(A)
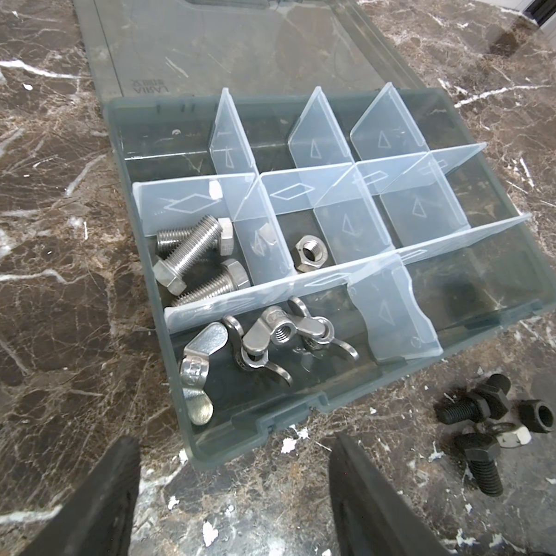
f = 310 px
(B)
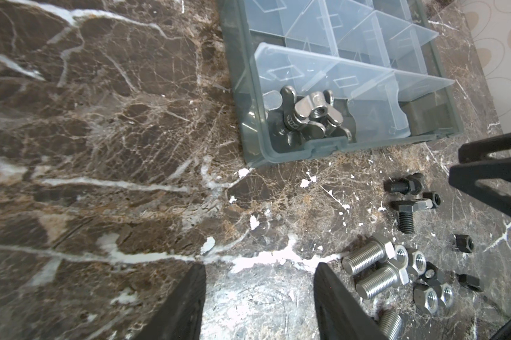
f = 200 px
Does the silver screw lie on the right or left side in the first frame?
left
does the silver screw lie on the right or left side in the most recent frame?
right
